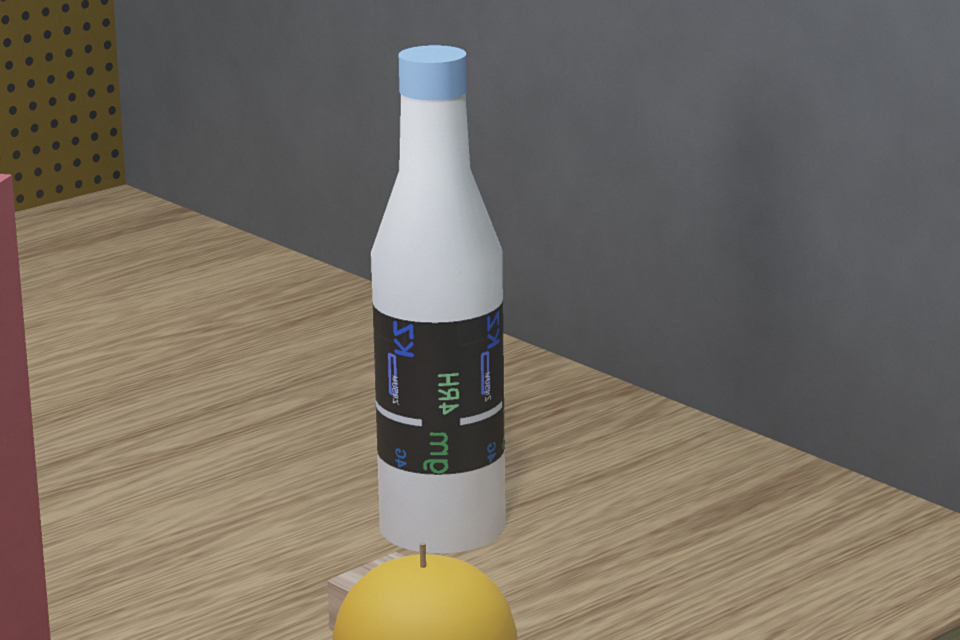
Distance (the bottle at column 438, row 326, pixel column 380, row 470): 9 cm
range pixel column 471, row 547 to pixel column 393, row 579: 18 cm
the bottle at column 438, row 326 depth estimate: 113 cm
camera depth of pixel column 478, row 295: 113 cm
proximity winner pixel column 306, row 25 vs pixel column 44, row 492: pixel column 44, row 492
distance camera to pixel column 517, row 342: 142 cm
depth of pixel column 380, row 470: 118 cm
